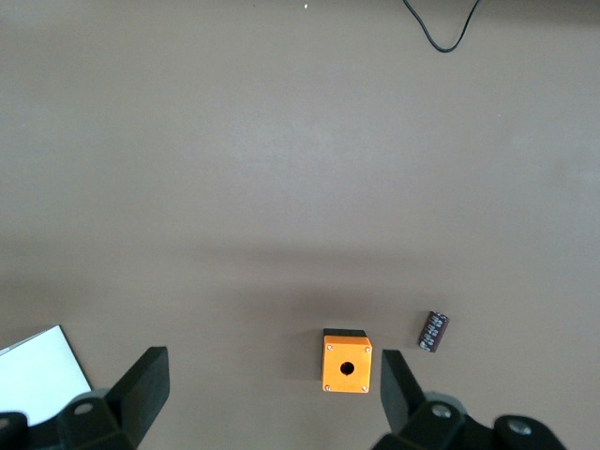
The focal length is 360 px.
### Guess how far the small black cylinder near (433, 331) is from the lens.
59.0 centimetres.

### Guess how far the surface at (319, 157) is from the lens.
58.4 centimetres.

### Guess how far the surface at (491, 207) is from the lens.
59.2 centimetres.

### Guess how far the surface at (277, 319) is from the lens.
61.2 centimetres.

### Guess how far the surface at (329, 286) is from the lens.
60.6 centimetres.

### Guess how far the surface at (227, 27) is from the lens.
56.3 centimetres.

